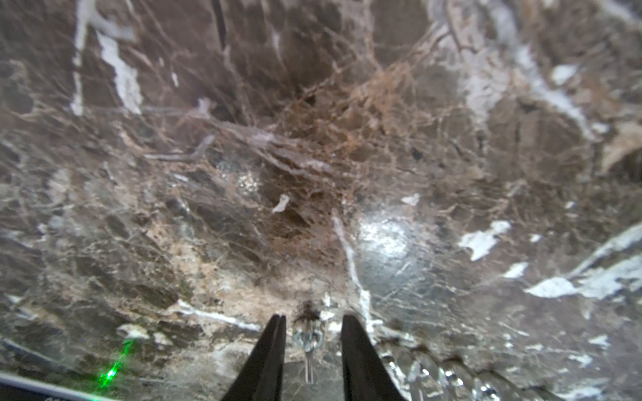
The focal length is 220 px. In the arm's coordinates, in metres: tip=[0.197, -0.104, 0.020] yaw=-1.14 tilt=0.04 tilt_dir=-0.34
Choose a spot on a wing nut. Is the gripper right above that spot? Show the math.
Wing nut: pixel (308, 338)
Spot straight below the gripper: (313, 301)
Gap right in the image ≈ -0.003 m
Gap up in the image ≈ -0.025 m
Image right, in the arm's axes = (cos(yaw), sin(yaw)) = (cos(-1.14), sin(-1.14)) = (0.418, -0.909)
Image up, in the arm's axes = (-sin(yaw), cos(yaw)) = (0.909, 0.418)
Move = gap right × image right + gap up × image up = -0.003 × (0.418, -0.909) + (-0.025) × (0.909, 0.418) = (-0.024, -0.008) m
Target = tip + move = (0.197, -0.104) + (-0.024, -0.008) = (0.173, -0.112) m
Distance to move = √((-0.024)² + (-0.008)²) = 0.025 m
Lined up (within 0.02 m)? 0.025 ≥ 0.02, so no
